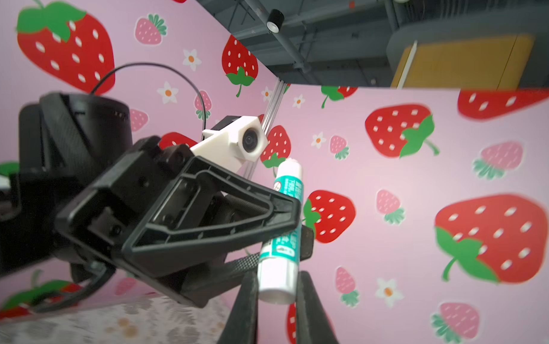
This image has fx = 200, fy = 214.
Farther one, point x=178, y=315 or point x=489, y=123? point x=178, y=315
Camera-to-point x=187, y=115 range (meters)? 0.700
How far does point x=149, y=39 lie from the point of view of this shot (meters)? 0.572
distance camera point x=482, y=31
I need it in meters. 1.430
